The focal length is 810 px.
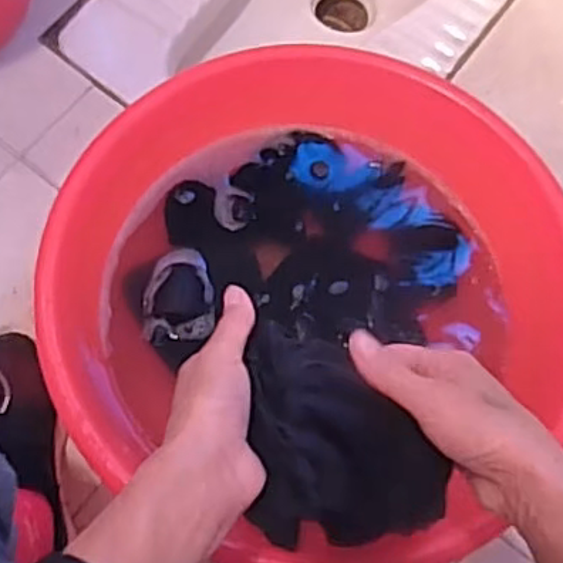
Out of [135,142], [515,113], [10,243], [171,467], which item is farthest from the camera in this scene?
[515,113]

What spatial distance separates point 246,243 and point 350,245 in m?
0.111

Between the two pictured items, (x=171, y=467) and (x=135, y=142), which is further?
(x=135, y=142)

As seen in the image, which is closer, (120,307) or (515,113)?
(120,307)

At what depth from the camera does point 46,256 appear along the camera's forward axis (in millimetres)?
710

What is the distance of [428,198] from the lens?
86.1cm

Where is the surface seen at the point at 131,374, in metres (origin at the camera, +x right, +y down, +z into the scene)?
(-0.144, 0.088, 0.773)

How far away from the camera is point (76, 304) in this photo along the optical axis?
0.725m

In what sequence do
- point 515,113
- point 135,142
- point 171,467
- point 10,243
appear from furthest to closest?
1. point 515,113
2. point 10,243
3. point 135,142
4. point 171,467

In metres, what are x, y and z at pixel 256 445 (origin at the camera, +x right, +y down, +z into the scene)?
(-0.014, 0.086, 0.442)

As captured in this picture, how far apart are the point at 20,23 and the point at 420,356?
2.278 feet

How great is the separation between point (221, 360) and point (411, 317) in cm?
41.0

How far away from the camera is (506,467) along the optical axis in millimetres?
424

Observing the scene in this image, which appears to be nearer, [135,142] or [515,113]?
[135,142]

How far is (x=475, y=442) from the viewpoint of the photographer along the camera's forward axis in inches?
17.08

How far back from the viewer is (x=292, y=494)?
460 mm

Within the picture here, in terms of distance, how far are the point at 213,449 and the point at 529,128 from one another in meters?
0.688

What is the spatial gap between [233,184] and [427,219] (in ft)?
0.670

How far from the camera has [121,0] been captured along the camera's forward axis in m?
0.989

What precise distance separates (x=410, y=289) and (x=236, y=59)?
0.288 m

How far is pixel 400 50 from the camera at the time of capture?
3.270 feet

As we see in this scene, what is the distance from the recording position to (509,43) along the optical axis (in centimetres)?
100.7

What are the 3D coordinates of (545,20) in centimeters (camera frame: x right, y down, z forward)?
(32.3, -32.4, 102.2)
